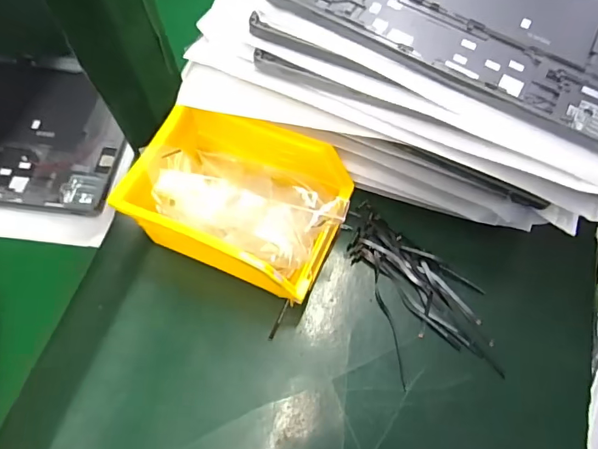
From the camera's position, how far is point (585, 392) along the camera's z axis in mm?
310

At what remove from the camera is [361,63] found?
29.9 centimetres

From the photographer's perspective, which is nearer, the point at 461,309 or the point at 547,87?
the point at 547,87

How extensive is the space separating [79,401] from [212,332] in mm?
100

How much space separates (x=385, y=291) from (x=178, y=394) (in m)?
0.172

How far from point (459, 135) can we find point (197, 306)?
0.723ft

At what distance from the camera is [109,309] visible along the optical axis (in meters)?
0.330

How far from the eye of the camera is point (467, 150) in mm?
292

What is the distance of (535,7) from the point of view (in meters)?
0.326

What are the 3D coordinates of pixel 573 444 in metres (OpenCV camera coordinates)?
(0.194, 0.155, 0.293)

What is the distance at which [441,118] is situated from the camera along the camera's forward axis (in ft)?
0.944

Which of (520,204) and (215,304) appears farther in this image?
(215,304)

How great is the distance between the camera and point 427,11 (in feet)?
1.039

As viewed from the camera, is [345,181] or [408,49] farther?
[345,181]

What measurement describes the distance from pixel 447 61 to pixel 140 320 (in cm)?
28.1

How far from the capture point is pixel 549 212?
297 mm

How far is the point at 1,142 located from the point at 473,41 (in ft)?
1.328

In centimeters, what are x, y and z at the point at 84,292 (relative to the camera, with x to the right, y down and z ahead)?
(-16.4, 5.3, 33.8)

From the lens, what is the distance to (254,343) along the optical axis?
322 mm

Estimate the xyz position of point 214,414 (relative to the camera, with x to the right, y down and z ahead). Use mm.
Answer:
(-60, 134, 302)

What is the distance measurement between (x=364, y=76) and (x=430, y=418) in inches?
9.50
